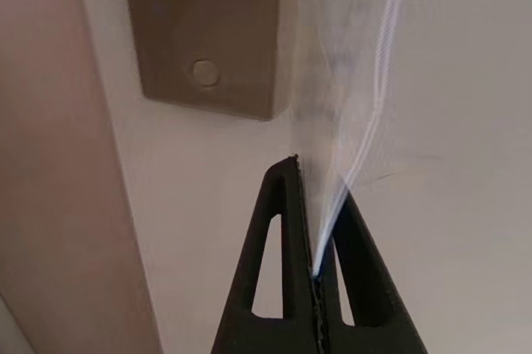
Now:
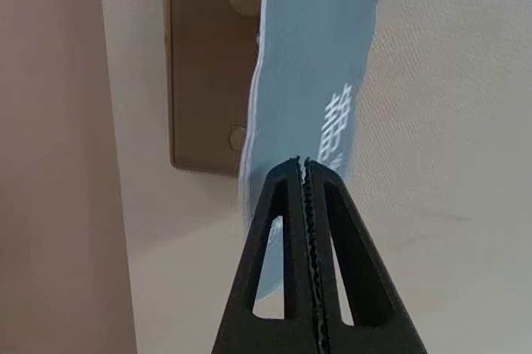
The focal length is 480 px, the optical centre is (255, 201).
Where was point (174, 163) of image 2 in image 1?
[147, 97]
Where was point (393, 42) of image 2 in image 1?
out of view
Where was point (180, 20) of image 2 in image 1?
out of view
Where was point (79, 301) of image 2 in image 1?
[105, 212]
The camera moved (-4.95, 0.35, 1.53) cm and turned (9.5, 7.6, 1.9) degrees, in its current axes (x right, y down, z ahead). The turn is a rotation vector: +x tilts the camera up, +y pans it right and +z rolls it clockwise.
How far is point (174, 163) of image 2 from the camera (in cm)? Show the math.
Match in image 1: (147, 97)
Lens distortion: small
Without the rotation = (147, 97) rotated by (-9.5, -7.6, -1.9) degrees = (78, 181)
Shift in x = 78 − 174 = -96 px
Pixels from centre = 78 − 255 = -177 px
Depth = (focal length × move right − pixels from centre × move ahead) / shift = (480 × (-4.95) − (-177) × 1.53) / (-96) = (-2376 − (-270.81)) / (-96) = -2105.19 / (-96) = 21.9 cm
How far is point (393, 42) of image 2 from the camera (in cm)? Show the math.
Match in image 1: out of view, so can't triangulate
Depth ≈ 18.0 cm
